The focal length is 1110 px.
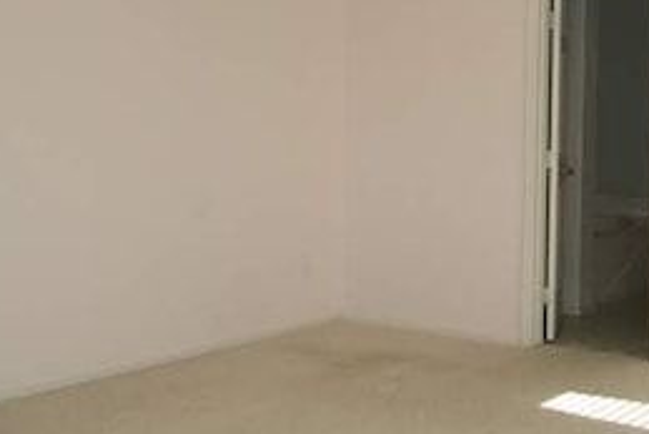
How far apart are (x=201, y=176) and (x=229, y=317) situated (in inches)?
32.0

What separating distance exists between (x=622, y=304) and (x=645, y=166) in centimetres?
111

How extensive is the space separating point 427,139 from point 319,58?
0.82 meters

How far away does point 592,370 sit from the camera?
5.68 meters

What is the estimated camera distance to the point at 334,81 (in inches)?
267

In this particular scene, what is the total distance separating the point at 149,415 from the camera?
16.3 ft

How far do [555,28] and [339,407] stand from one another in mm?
2442

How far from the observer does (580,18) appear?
21.4 ft

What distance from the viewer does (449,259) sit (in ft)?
21.3

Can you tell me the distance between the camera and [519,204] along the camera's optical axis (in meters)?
6.18

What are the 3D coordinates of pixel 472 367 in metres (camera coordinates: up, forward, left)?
(-0.77, 5.75, -0.76)

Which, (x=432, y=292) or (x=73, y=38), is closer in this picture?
(x=73, y=38)

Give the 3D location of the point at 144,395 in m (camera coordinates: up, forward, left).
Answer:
(-0.80, 5.28, 0.81)

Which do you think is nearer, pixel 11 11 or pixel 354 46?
pixel 11 11

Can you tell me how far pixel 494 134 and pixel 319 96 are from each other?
1.12m

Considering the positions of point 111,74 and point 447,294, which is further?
point 447,294

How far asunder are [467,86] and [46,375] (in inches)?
107

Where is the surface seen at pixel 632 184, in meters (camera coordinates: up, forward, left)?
(0.23, 7.81, -2.20)

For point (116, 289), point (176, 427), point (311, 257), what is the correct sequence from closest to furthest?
point (176, 427) → point (116, 289) → point (311, 257)

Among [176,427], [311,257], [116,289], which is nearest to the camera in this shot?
[176,427]

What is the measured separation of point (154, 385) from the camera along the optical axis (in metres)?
5.45

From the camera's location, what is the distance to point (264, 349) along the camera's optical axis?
6161mm

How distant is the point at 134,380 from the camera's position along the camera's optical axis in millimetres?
5557
